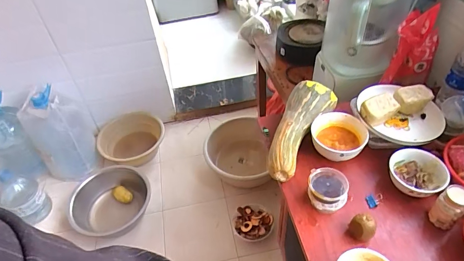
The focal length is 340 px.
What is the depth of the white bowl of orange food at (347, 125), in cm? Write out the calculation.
Edge pixels: (311, 136), (369, 136)
Physical size ≈ 13.6 cm
Size in the image = 369 - 311 = 58 px
Depth = focal length · physical size / size in the image = 340 · 13.6 / 58 = 79.7 cm
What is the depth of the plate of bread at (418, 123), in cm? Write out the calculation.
Edge pixels: (357, 96), (439, 135)
Physical size ≈ 21.8 cm
Size in the image = √((439 - 357)² + (135 - 96)²) = 91 px
Depth = focal length · physical size / size in the image = 340 · 21.8 / 91 = 81.5 cm
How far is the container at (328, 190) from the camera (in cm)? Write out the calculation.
Edge pixels: (328, 167), (328, 213)
Physical size ≈ 9.6 cm
Size in the image = 213 - 167 = 46 px
Depth = focal length · physical size / size in the image = 340 · 9.6 / 46 = 71.0 cm
